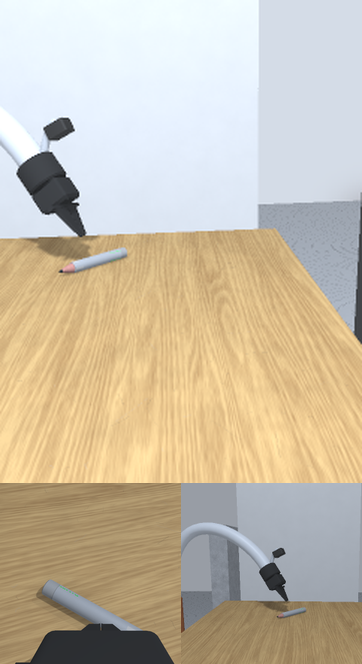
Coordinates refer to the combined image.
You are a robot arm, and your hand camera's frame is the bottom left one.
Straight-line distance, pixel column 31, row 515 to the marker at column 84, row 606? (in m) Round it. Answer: Approx. 0.15 m
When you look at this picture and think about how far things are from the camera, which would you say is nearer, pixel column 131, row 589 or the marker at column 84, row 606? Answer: The marker at column 84, row 606
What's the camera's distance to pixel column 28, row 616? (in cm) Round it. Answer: Approx. 20 cm
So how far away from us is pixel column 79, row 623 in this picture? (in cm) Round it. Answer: Approx. 21 cm
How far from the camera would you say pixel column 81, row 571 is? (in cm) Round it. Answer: Approx. 23 cm
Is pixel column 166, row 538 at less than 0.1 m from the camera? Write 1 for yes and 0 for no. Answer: 0
